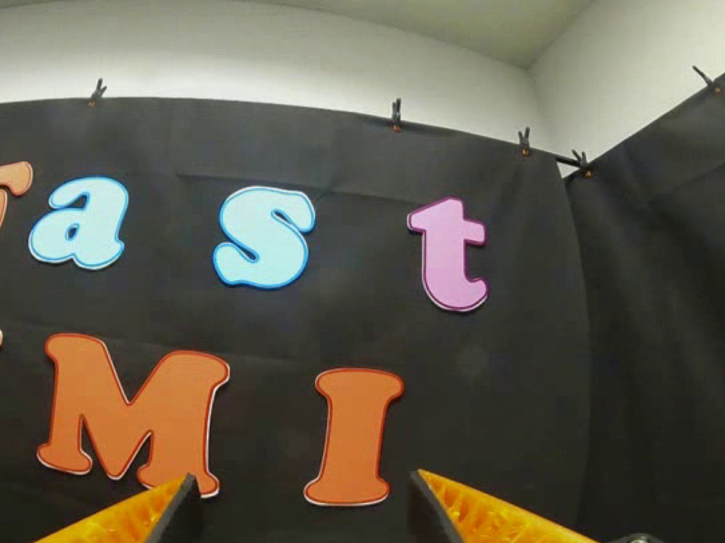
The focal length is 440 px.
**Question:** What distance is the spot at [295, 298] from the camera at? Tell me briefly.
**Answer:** The spot at [295, 298] has a depth from the camera of 81.6 cm.

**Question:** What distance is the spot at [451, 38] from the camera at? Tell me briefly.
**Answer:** The spot at [451, 38] has a depth from the camera of 250.9 cm.

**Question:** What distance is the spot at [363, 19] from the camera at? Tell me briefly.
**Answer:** The spot at [363, 19] has a depth from the camera of 236.7 cm.

